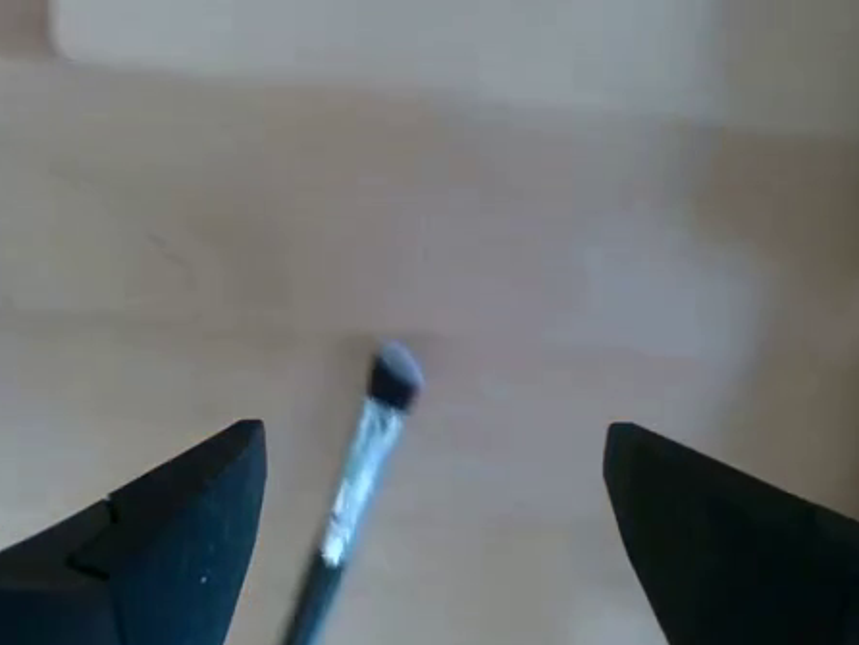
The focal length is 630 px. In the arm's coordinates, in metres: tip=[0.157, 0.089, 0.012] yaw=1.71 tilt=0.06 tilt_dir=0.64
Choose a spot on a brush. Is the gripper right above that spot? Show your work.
Brush: pixel (397, 382)
Spot straight below the gripper: (430, 375)
Error right in the picture ~ -0.007 m
Error up in the picture ~ -0.001 m
Picture right, in the arm's axes = (cos(yaw), sin(yaw)) = (cos(1.71), sin(1.71)) = (-0.139, 0.990)
Picture up, in the arm's axes = (-sin(yaw), cos(yaw)) = (-0.990, -0.139)
Move = error right * picture right + error up * picture up = -0.007 * (-0.139, 0.990) + (-0.001) * (-0.990, -0.139) = (0.002, -0.007) m
Target = tip + move = (0.157, 0.089) + (0.002, -0.007) = (0.159, 0.082) m
Distance to move = sqrt(0.002**2 + (-0.007)**2) = 0.007 m
Lined up (within 0.02 m)? 0.007 < 0.02, so yes
